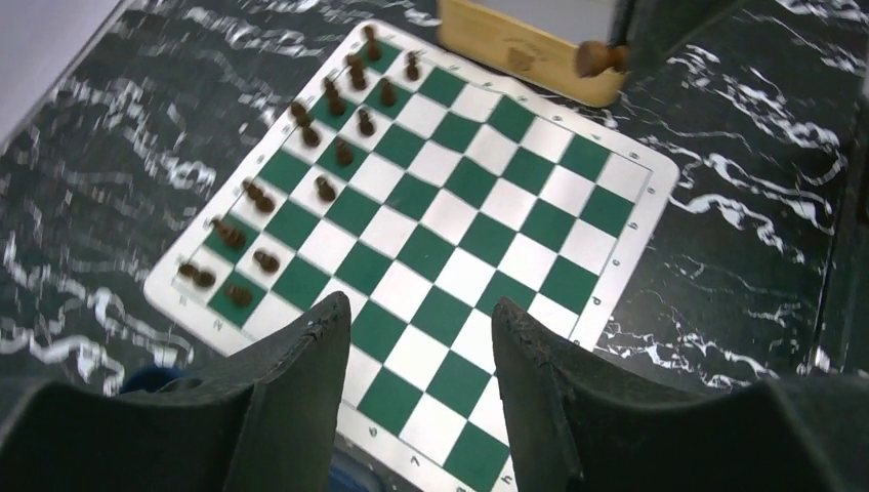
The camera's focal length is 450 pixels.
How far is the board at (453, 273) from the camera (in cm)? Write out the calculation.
True span ≈ 33.3 cm
Edge pixels: (243, 159), (590, 348)
Span in the image = √((590 - 243)² + (348 - 159)²) = 395 px
Distance = focal length × true span / span in the image = 450 × 33.3 / 395 = 37.9 cm
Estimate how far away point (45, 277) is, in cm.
36.5
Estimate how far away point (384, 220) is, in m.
0.37
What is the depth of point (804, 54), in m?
0.42
